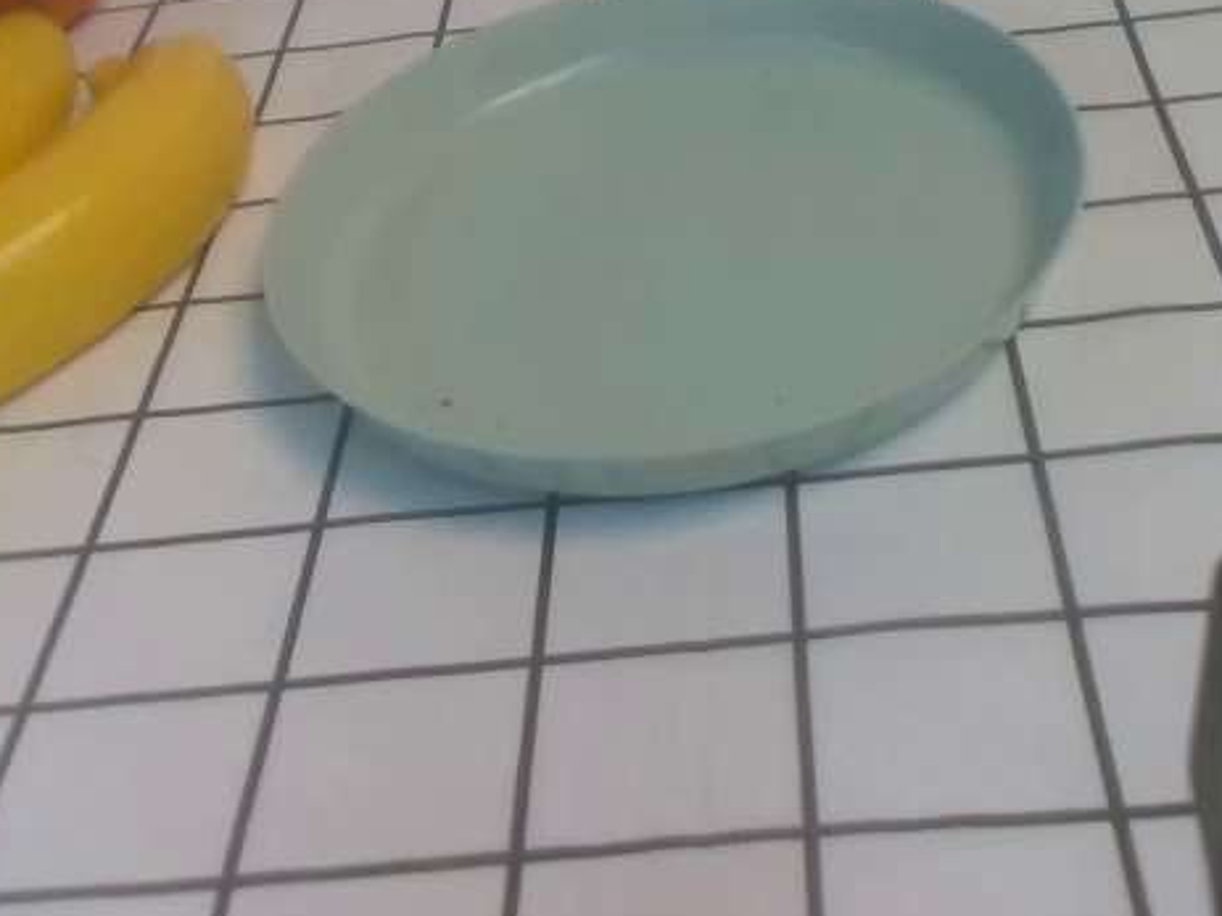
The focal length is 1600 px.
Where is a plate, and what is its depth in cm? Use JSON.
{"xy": [671, 236], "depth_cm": 39.6}
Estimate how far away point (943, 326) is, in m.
0.358
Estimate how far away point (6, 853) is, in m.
0.289
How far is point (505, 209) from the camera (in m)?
0.412
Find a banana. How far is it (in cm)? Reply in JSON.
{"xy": [27, 275], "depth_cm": 37.1}
